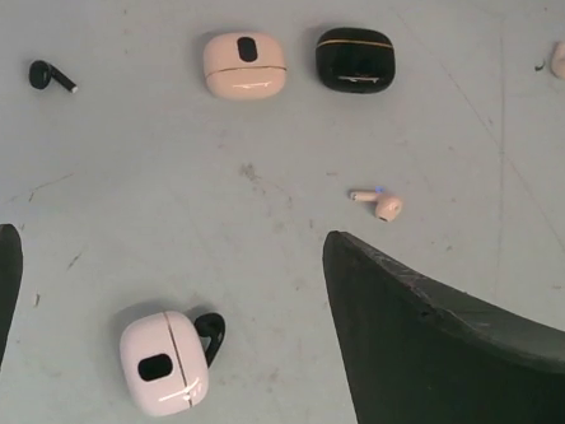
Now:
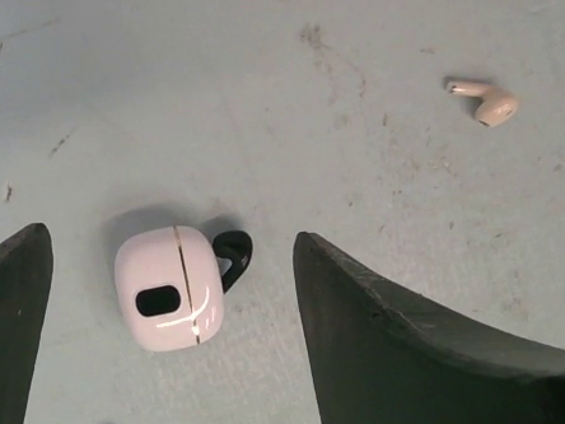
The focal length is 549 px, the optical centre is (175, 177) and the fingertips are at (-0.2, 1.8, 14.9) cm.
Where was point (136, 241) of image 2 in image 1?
[135, 324]
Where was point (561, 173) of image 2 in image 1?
[453, 252]
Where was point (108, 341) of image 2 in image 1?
[118, 419]
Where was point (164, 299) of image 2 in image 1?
[160, 366]
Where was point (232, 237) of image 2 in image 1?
[209, 318]
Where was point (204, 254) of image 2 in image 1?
[189, 331]
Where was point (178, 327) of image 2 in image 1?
[174, 398]
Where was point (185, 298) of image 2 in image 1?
[176, 365]
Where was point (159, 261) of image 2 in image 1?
[154, 336]
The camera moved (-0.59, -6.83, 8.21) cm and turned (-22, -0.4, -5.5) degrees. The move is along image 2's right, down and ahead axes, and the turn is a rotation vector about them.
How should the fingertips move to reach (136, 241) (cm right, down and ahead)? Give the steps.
Match in image 1: (135, 324)
Lens distortion: small
With the camera's turn undone = (135, 324) rotated by (22, 0.4, 5.5) degrees = (136, 106)
Shift in y = 106 - 241 = -135 px
Pixels from centre = 106 - 177 = -71 px
Depth = (focal length * move down - pixels from centre * move ahead) / shift = (549 * (-6.83) - (-71) * 8.21) / (-135) = (-3749.67 - (-582.91)) / (-135) = -3166.76 / (-135) = 23.5 cm
Right of the camera = (x - centre x) * depth / focal length = (136 - 175) * 23.5 / 549 = -1.7 cm
Down from the camera = (y - centre y) * depth / focal length = (241 - 177) * 23.5 / 549 = 2.7 cm
From the fingertips = (right, down, depth) - fingertips = (-1.7, 2.7, 23.5) - (-0.2, 1.8, 14.9) = (-1.5, 0.9, 8.6) cm
Would closing now pinch that exact spot? no
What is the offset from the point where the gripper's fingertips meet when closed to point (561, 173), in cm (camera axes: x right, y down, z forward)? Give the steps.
Match in image 1: (453, 252)
Lens distortion: small
With the camera's turn undone = (453, 252) rotated by (22, 0.4, 5.5) degrees = (463, 66)
Shift in y = 66 - 173 = -107 px
Pixels from centre = 66 - 177 = -111 px
Depth = (focal length * move down - pixels from centre * move ahead) / shift = (549 * (-6.83) - (-111) * 8.21) / (-107) = (-3749.67 - (-911.31)) / (-107) = -2838.36 / (-107) = 26.5 cm
Right of the camera ~ 18.9 cm
Down from the camera ~ -0.2 cm
From the fingertips = (right, down, depth) - fingertips = (18.9, -0.2, 26.5) - (-0.2, 1.8, 14.9) = (19.1, -2.0, 11.6) cm
Would closing now pinch that exact spot? no
